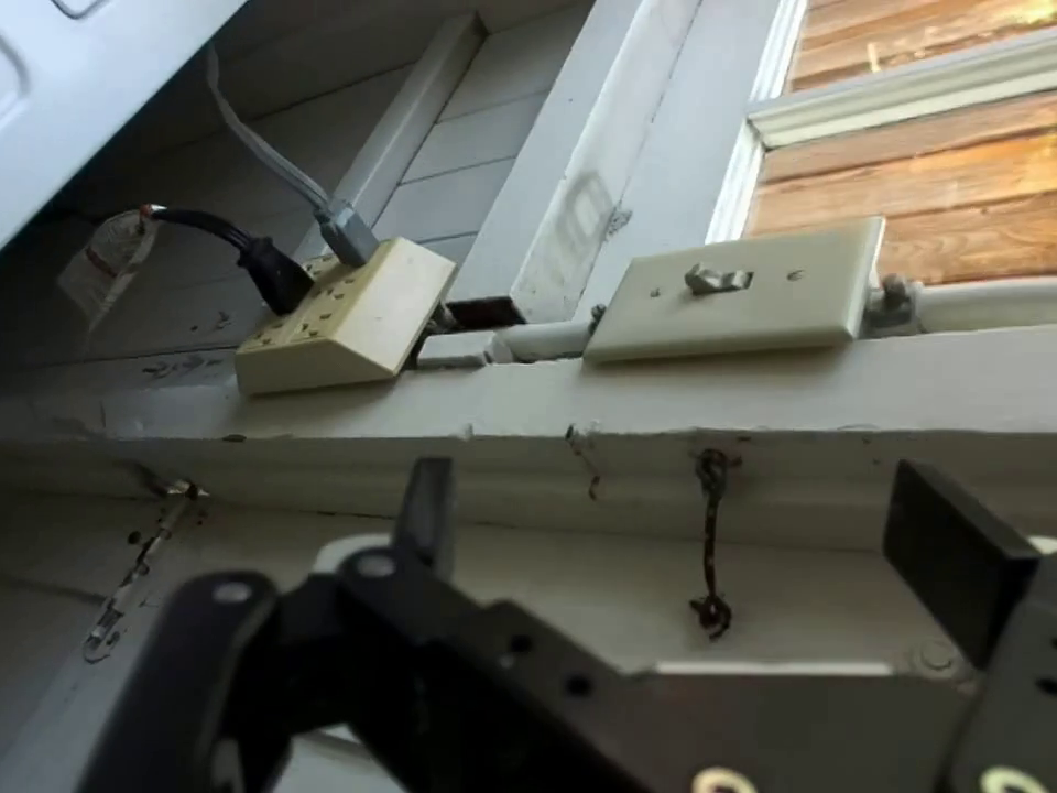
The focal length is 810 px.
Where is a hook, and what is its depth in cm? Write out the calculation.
Position in the image: (710, 541)
Opposite edges: (709, 448), (710, 638)
Apparent span = √((710 − 709)² + (638 − 448)²) = 190 px
True span ≈ 7.4 cm
Distance from the camera = focal length × true span ÷ apparent span = 810 × 7.4 ÷ 190 = 31.5 cm
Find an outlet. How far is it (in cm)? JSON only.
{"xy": [346, 319], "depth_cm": 40.4}
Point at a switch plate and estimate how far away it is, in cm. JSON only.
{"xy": [736, 292], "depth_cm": 31.9}
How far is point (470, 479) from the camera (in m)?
0.384
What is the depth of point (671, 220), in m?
0.455
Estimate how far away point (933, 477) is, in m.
0.145
